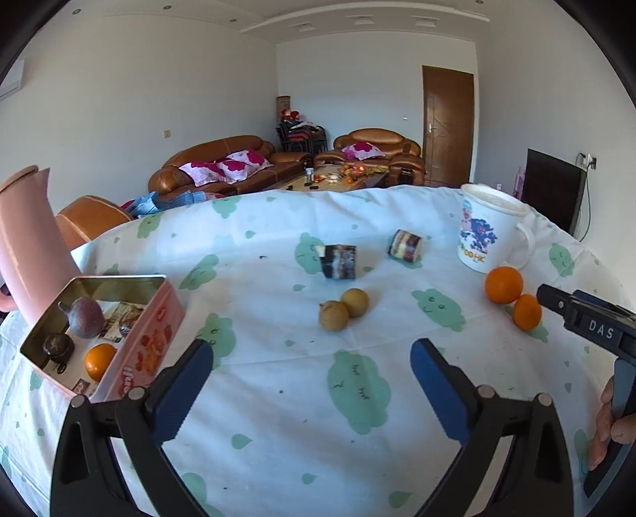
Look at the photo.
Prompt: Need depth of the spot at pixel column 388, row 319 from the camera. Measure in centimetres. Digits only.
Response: 21.4

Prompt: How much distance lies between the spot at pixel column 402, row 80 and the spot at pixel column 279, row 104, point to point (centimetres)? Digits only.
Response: 227.4

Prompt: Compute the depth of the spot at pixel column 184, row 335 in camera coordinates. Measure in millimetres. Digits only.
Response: 210

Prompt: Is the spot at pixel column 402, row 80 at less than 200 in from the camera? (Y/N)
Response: Y

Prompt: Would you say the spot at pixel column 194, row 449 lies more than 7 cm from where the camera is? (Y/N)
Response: Y

